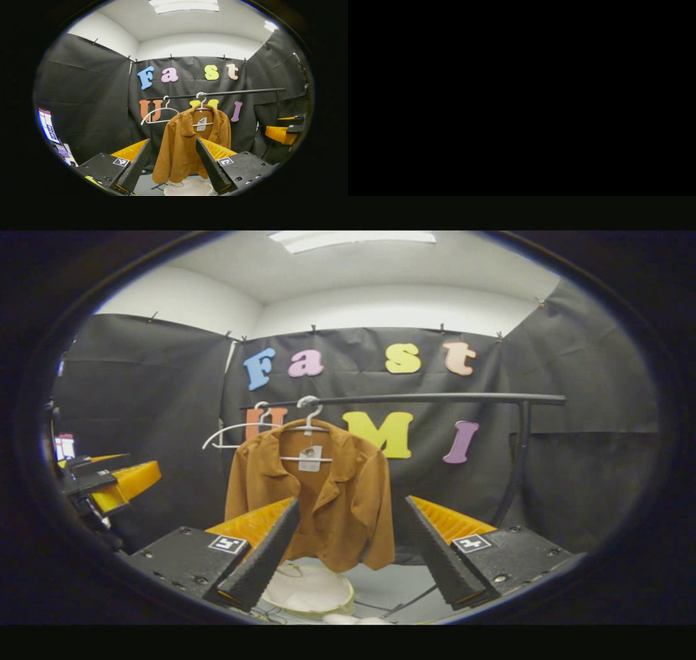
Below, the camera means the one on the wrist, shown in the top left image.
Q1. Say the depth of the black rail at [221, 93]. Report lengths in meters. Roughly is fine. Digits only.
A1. 0.38

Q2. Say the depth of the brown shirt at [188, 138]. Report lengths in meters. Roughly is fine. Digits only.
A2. 0.40

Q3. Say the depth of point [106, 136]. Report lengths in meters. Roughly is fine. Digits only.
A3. 0.70

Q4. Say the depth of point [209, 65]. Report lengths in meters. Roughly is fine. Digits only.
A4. 1.01

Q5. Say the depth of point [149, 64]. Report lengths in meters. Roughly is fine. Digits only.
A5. 1.14

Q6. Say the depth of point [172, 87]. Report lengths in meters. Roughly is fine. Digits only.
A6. 1.04

